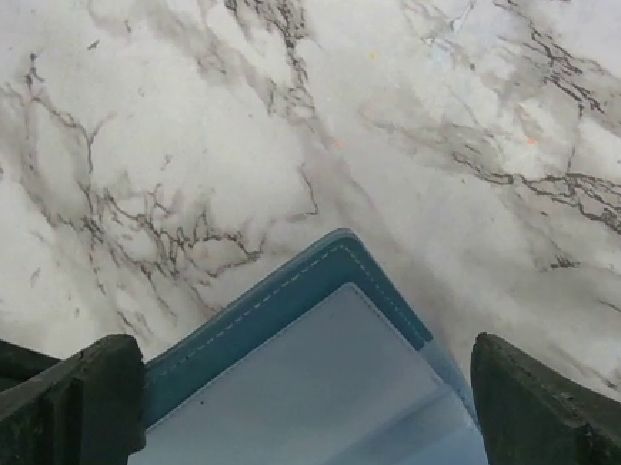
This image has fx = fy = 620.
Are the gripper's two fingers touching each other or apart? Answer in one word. Apart
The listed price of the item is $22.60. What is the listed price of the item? $22.60
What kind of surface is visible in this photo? It is a white and grey marble-patterned surface with dark veins.
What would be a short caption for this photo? Blue stitched item between gripper fingers
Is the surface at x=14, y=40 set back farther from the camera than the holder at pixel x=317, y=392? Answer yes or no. Yes
